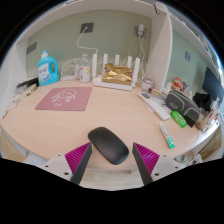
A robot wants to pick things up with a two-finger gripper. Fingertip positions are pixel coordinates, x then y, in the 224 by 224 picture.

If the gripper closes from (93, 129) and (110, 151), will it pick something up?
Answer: No

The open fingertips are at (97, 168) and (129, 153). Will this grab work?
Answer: No

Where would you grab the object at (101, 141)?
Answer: [[91, 149], [124, 141]]

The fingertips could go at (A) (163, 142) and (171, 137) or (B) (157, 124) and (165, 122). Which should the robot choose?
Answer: A

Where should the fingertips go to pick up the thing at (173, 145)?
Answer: [[158, 138], [170, 132]]

